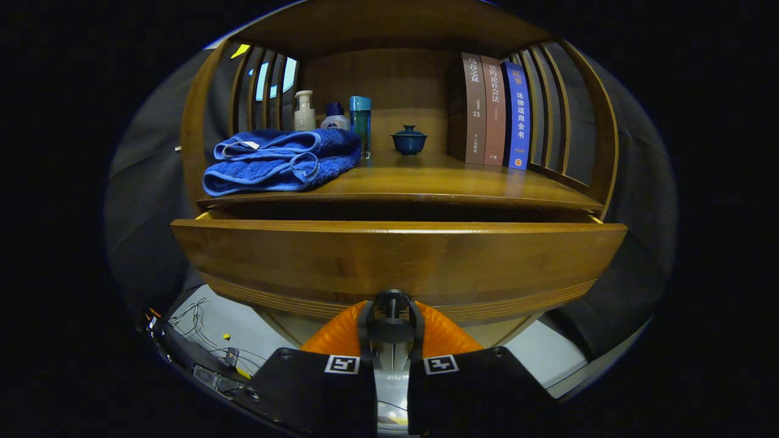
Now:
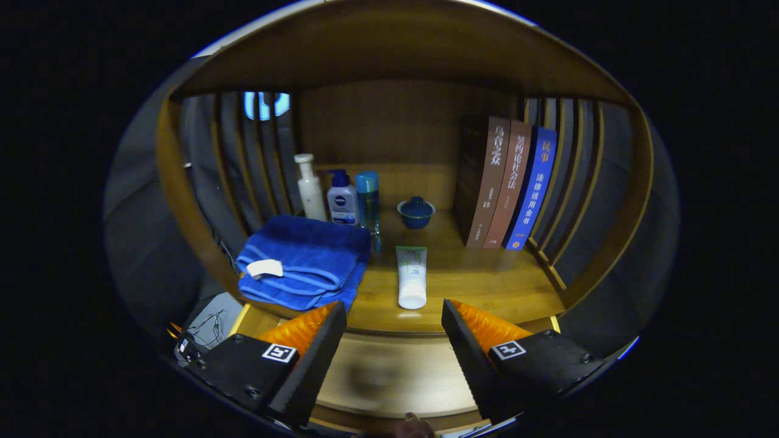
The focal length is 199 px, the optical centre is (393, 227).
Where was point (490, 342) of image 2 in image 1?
on the gripper
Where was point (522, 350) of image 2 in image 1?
on the gripper
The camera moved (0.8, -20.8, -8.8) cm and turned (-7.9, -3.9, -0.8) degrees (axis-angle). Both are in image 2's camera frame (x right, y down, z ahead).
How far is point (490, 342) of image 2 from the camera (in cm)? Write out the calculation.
In image 1: it moves with the camera, so can't triangulate
Depth by eye ≈ 7.7 cm
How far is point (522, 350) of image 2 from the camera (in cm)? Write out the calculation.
In image 1: it moves with the camera, so can't triangulate
Depth by eye ≈ 5.6 cm
